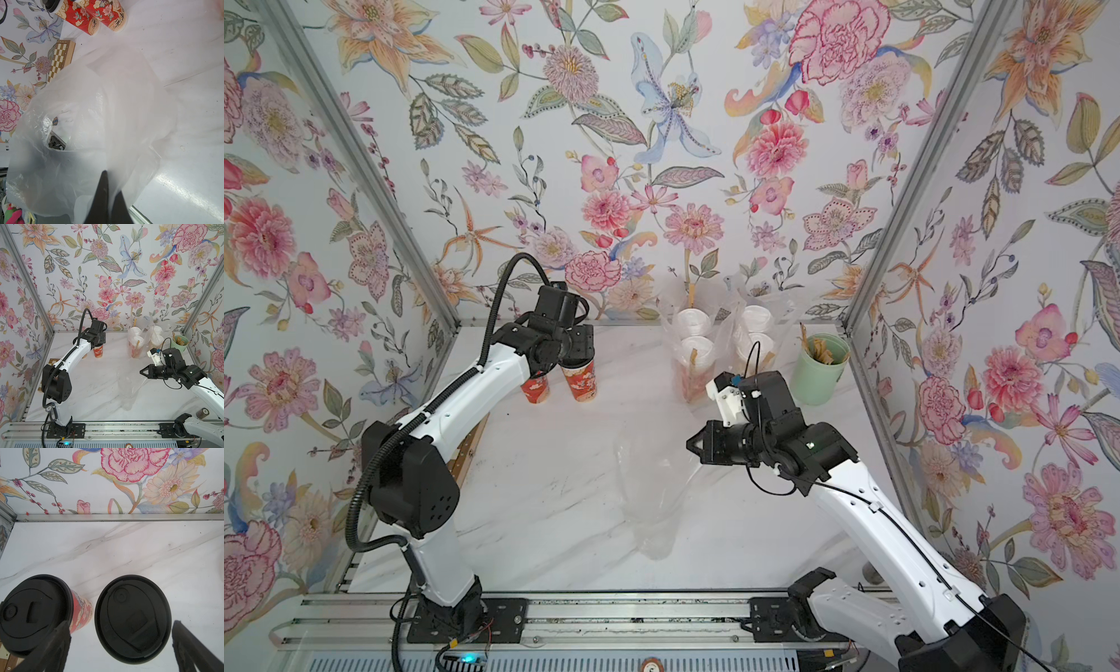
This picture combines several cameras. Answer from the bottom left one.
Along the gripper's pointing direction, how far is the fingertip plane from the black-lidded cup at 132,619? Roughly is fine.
3 cm

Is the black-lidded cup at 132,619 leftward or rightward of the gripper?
right

